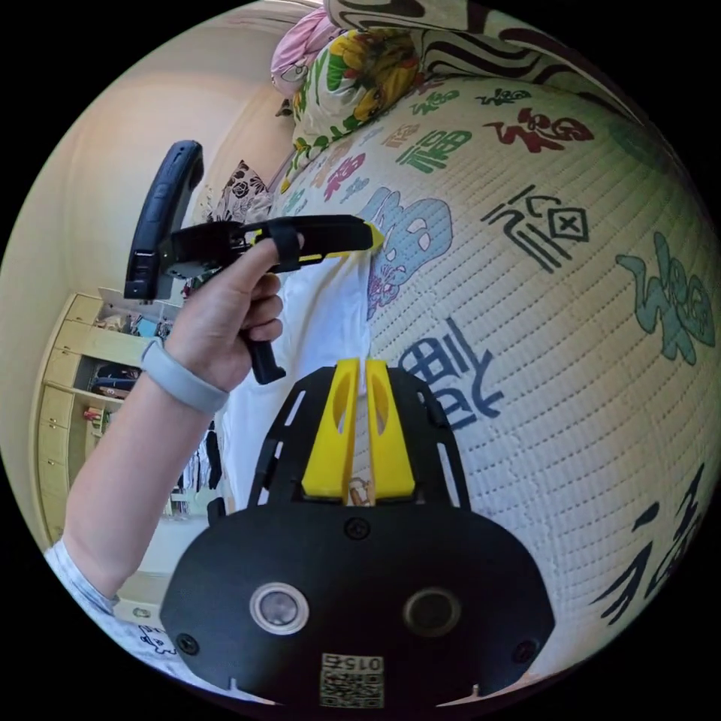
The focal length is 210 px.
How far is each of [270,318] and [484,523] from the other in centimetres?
19.0

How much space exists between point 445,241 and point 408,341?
9.6 centimetres

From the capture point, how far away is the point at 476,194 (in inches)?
5.39

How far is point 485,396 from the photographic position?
11.7 centimetres

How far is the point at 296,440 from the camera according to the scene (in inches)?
2.89

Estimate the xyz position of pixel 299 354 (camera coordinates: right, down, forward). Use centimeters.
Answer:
(-8.2, -1.7, 29.4)

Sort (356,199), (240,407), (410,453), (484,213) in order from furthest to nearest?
1. (240,407)
2. (356,199)
3. (484,213)
4. (410,453)

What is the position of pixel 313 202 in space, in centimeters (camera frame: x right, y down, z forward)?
(-10.9, -41.1, 43.2)

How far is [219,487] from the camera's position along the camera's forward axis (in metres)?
0.811

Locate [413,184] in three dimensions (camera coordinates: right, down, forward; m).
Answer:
(0.069, -0.220, 0.195)

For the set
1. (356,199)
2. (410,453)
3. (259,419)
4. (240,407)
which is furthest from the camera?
(240,407)

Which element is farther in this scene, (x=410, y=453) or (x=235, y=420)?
(x=235, y=420)

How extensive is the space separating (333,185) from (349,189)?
11.6cm

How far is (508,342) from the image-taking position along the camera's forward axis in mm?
112

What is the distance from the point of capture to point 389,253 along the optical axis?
201 millimetres

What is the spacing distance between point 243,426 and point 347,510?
1.671ft

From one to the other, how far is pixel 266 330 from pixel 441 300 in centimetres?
14.7

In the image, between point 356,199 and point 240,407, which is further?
point 240,407

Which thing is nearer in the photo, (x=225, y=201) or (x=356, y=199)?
(x=356, y=199)

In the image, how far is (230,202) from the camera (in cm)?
119.6

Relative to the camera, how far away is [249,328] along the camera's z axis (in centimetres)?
16.6

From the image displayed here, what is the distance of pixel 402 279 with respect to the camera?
0.180 metres

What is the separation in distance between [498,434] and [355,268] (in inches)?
8.72
